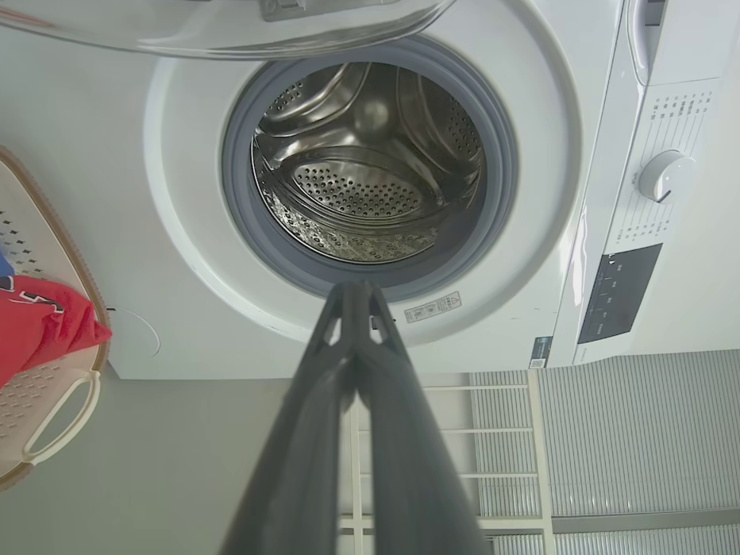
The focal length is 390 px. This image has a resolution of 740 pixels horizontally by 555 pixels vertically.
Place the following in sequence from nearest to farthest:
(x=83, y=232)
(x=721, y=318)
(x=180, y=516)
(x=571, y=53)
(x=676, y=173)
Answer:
(x=571, y=53)
(x=676, y=173)
(x=83, y=232)
(x=721, y=318)
(x=180, y=516)

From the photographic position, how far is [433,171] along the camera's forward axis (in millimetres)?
835

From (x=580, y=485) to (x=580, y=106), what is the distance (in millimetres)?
1500

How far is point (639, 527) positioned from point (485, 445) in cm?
64.9

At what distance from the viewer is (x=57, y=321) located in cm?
42.6

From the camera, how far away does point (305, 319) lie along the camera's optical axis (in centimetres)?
58.4

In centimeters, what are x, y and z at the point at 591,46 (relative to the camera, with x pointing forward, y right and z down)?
(35.7, 21.1, -22.1)

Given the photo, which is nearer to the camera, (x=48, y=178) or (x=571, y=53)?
(x=571, y=53)

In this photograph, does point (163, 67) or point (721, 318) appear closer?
point (163, 67)

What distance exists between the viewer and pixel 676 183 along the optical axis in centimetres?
43.4

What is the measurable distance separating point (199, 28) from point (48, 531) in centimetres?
70.3

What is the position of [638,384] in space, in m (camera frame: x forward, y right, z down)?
(1.405, 0.977, 0.391)

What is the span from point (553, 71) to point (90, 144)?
1.640 feet

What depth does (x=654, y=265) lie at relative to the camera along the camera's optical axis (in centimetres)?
52.4

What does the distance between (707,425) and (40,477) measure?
6.367ft

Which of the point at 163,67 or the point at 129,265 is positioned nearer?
the point at 163,67

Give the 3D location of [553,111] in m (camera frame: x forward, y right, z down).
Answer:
(0.398, 0.190, -0.173)

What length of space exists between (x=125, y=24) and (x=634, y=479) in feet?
6.255

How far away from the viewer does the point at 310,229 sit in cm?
54.6

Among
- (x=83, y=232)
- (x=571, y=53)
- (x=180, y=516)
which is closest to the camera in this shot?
(x=571, y=53)

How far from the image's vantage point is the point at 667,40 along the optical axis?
1.166ft

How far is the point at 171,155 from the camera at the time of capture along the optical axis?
446 mm

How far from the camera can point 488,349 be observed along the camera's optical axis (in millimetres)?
581
